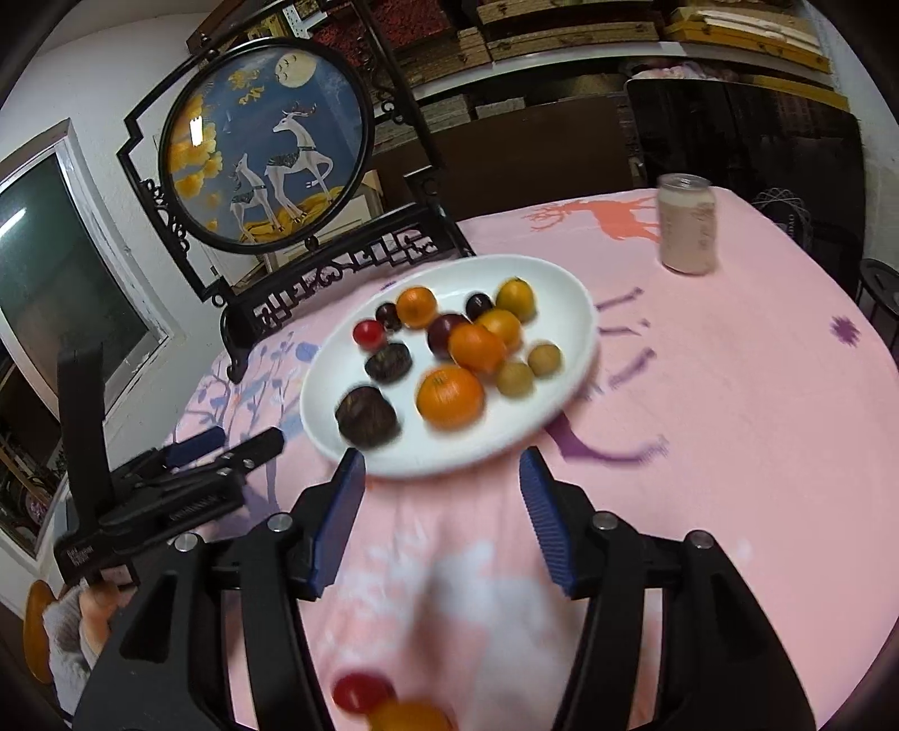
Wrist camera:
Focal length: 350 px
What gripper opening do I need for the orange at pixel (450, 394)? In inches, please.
1.7
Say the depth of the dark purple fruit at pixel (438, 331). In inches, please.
11.0
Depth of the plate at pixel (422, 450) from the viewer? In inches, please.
9.2
